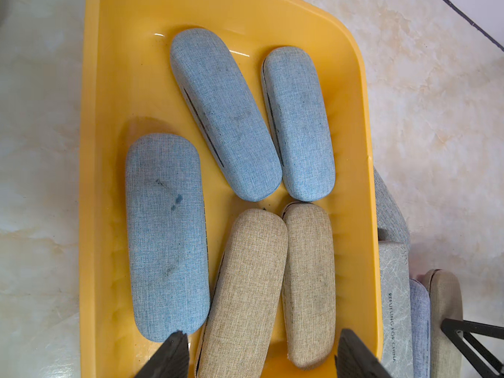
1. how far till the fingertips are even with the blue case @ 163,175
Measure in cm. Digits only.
12.2
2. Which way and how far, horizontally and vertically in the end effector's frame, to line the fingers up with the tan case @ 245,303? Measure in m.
left 0.010 and down 0.077
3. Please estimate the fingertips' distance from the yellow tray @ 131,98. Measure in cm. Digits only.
22.2
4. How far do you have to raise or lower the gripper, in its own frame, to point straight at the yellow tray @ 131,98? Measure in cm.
up 6.9
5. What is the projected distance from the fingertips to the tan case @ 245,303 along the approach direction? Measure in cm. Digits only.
9.4
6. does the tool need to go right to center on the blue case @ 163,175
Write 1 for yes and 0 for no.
0
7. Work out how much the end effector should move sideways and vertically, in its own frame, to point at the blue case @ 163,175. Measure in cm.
left 7.3 and up 2.1
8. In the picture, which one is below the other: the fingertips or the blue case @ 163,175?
the fingertips
